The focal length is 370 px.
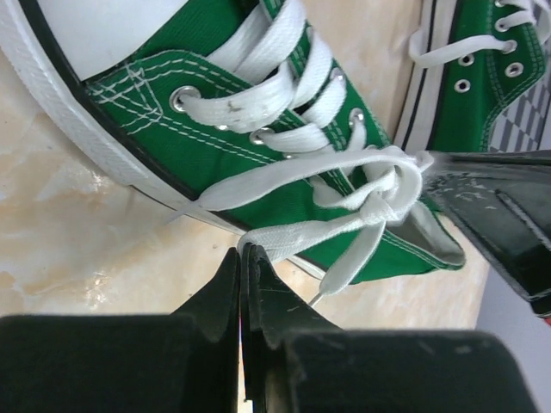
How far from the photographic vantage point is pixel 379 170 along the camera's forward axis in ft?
0.48

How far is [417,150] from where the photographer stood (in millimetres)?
277

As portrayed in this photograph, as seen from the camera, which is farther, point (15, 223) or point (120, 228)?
point (120, 228)

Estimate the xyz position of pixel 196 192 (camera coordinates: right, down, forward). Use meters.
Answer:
(-0.029, -0.005, 0.134)

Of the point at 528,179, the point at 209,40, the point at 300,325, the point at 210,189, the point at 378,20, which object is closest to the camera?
the point at 300,325

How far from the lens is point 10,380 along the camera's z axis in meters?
0.03

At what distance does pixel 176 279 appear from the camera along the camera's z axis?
0.17m

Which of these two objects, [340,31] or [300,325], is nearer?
[300,325]

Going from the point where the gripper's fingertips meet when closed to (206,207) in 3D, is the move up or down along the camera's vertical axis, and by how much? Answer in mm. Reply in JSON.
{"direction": "up", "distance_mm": 19}

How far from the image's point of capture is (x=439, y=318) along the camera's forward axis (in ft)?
1.59

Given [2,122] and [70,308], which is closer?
[2,122]

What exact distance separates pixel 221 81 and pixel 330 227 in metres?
0.07

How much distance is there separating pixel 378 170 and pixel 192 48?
8.2 cm

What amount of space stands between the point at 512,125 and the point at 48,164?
499mm

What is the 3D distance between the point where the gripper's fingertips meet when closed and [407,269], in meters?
0.12

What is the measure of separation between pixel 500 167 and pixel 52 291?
19.2 cm

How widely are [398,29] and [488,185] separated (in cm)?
14.5

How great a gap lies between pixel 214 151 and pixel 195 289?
82 mm

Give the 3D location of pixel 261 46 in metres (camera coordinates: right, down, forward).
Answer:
(-0.004, -0.048, 0.112)

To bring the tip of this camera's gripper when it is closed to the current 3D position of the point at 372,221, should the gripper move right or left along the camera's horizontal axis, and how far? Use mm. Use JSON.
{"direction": "right", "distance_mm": 49}

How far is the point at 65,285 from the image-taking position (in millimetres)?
132

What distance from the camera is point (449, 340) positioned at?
0.03 metres

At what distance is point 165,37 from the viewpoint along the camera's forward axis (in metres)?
0.10

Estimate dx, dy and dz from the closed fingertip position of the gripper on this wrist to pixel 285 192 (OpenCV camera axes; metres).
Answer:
(0.015, -0.025, 0.004)

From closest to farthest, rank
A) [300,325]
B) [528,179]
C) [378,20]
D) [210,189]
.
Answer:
[300,325] < [210,189] < [528,179] < [378,20]

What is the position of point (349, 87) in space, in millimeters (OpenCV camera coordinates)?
(28, -45, 141)

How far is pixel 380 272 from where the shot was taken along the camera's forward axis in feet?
0.72
